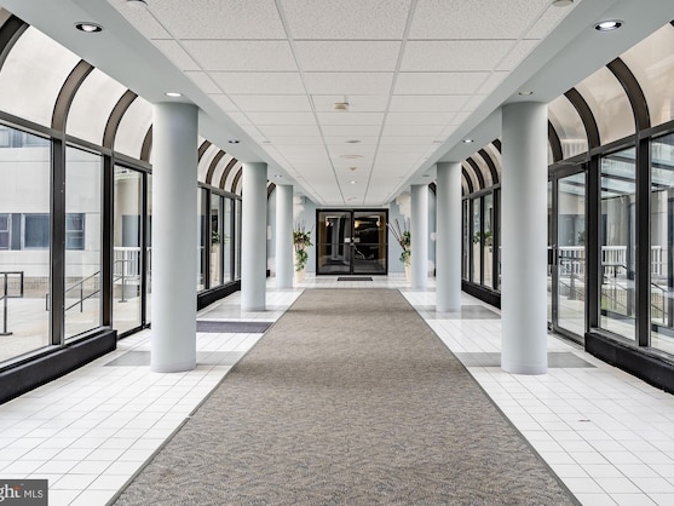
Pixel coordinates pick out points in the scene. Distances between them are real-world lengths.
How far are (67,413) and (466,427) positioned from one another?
3.16 meters

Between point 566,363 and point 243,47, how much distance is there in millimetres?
4988

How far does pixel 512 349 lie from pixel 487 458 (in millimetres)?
2811

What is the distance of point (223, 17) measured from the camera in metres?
3.65

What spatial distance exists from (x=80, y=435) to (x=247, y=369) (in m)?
2.33

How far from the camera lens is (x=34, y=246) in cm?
846

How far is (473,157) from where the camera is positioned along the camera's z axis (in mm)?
13662

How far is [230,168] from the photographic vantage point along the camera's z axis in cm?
1452

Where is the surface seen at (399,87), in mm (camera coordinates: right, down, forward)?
(548, -1438, 5229)

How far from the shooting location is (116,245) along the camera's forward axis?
9125mm

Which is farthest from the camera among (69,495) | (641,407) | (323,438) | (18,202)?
(18,202)

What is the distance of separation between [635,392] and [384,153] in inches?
204

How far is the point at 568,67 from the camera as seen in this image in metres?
5.06

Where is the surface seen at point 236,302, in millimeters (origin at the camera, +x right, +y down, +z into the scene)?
(-2221, 1085, 13402)

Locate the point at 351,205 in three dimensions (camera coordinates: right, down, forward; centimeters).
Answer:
(58, -189, 2381)

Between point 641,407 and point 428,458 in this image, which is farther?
point 641,407

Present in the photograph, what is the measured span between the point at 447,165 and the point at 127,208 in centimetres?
583

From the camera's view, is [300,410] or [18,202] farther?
[18,202]

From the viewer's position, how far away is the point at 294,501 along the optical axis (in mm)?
3134

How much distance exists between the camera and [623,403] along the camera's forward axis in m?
5.14

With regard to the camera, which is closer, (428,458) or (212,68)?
(428,458)

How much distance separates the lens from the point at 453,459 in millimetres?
3757

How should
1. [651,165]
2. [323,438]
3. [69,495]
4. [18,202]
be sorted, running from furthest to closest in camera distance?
[18,202], [651,165], [323,438], [69,495]
